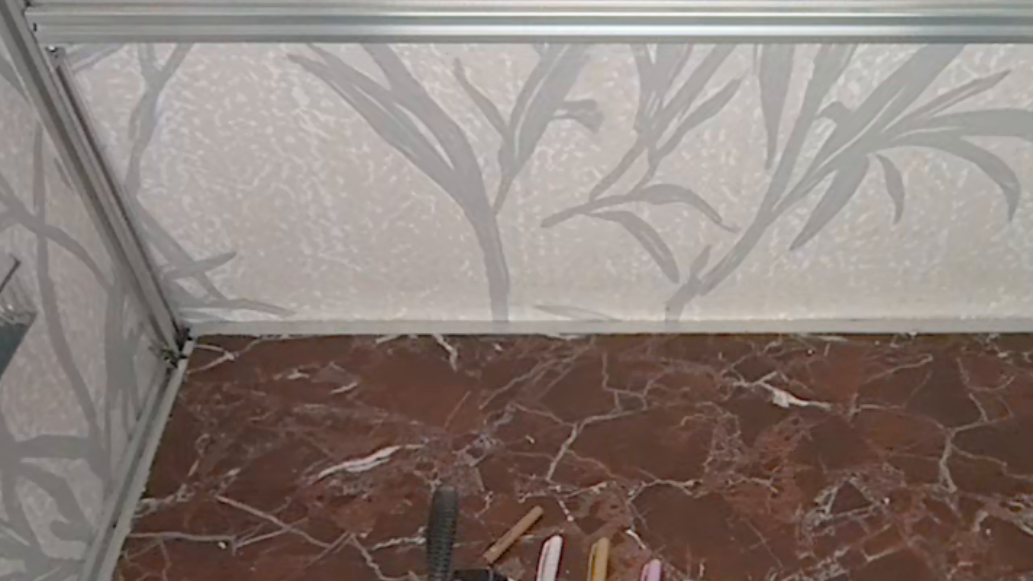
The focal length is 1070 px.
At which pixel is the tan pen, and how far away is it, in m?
(600, 551), 1.038 m
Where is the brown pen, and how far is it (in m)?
(528, 520), 1.068 m
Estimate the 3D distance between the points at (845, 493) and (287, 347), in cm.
65.3
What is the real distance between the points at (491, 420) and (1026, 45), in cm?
65.5
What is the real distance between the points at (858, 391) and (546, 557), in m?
0.40
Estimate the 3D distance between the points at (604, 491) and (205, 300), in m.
0.54
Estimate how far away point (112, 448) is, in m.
1.17
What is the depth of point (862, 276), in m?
1.24
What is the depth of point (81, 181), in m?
1.07
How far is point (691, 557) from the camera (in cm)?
104.8
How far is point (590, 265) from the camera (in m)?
1.21
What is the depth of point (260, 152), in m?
1.10
